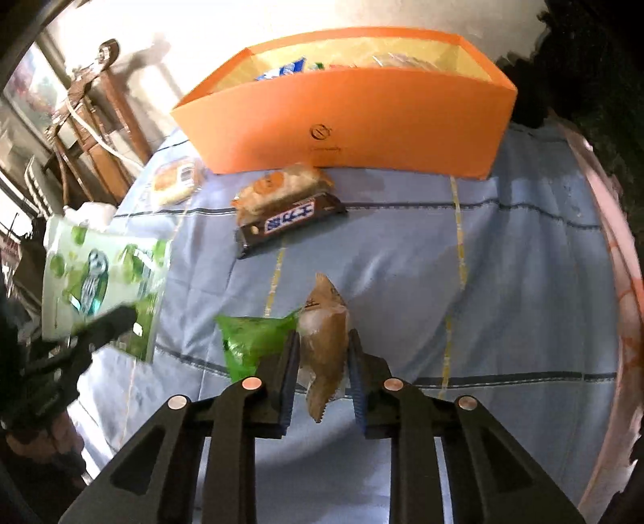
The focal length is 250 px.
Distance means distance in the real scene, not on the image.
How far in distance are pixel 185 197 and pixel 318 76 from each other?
0.218 m

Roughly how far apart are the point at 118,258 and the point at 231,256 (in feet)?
0.395

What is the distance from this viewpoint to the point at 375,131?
0.193 m

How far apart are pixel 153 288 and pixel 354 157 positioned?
21.4 centimetres

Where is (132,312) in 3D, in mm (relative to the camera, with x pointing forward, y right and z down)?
(126, -126, 25)

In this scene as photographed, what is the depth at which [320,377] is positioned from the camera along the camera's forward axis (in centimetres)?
11.5

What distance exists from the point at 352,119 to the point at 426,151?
2.99 inches

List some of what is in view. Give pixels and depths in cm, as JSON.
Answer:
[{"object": "brown snack packet", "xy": [324, 338], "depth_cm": 11.4}, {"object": "orange box", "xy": [362, 121], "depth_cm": 18.5}]

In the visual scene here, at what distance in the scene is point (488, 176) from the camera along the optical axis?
0.209 meters

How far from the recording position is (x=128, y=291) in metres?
0.126

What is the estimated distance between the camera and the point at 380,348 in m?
0.172

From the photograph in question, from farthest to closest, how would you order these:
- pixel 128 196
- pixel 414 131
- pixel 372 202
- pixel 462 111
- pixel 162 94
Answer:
pixel 162 94, pixel 128 196, pixel 372 202, pixel 414 131, pixel 462 111

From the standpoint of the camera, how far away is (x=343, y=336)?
0.117 metres

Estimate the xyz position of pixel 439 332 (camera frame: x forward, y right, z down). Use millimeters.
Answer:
(166, 86, 43)

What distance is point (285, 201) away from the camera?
22.2 cm

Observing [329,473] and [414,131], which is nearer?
[329,473]

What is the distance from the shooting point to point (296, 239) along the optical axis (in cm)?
22.5

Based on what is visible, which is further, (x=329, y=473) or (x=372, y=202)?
(x=372, y=202)
